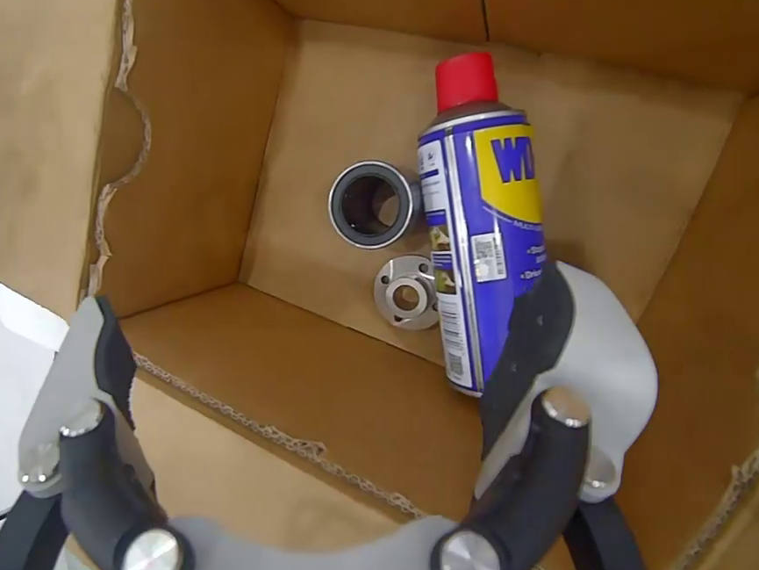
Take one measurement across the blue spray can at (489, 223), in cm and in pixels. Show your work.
True size: about 6.2 cm
Endpoints: (429, 231), (542, 216)
Apparent size = sqrt((542 - 429)^2 + (231 - 216)^2) = 114 px
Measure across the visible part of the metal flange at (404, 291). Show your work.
True size: about 5.6 cm
Endpoints: (399, 256), (410, 331)
Apparent size = sqrt((410 - 399)^2 + (331 - 256)^2) = 76 px
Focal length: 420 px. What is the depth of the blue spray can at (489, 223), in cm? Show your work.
Distance = focal length * true size / apparent size = 420 * 6.2 / 114 = 22.8 cm
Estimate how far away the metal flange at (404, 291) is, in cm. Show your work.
Distance = focal length * true size / apparent size = 420 * 5.6 / 76 = 30.9 cm
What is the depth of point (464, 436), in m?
0.231
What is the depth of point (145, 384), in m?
0.223
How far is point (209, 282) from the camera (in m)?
0.341
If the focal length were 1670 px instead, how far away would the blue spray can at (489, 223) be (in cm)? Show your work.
Distance = focal length * true size / apparent size = 1670 * 6.2 / 114 = 90.8 cm
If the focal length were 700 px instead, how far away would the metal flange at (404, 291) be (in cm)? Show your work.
Distance = focal length * true size / apparent size = 700 * 5.6 / 76 = 51.6 cm
